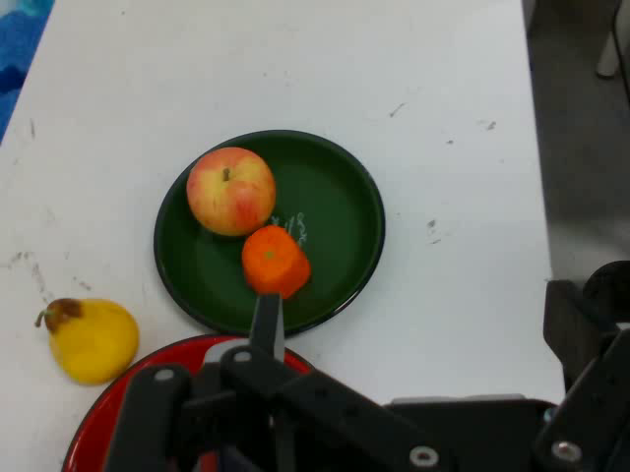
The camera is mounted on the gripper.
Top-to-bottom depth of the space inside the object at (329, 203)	3.0 cm
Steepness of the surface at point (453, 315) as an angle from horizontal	0 degrees
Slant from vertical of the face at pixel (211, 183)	88 degrees
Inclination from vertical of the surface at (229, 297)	77 degrees
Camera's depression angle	62 degrees
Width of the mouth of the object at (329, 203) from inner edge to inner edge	20.9 cm
